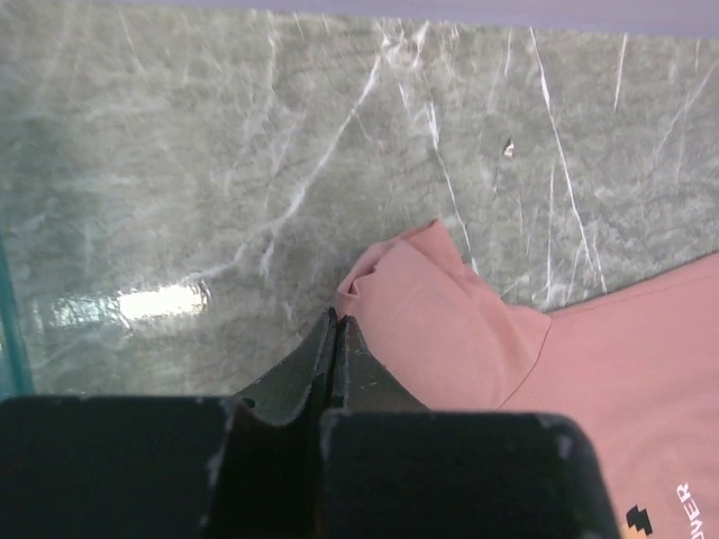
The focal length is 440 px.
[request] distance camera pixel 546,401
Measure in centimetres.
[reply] 30.7cm.
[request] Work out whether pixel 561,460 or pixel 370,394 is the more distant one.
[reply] Pixel 370,394.
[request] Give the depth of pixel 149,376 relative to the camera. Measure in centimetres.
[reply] 24.2cm.
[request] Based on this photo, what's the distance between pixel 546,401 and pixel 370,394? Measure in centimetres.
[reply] 26.9cm.
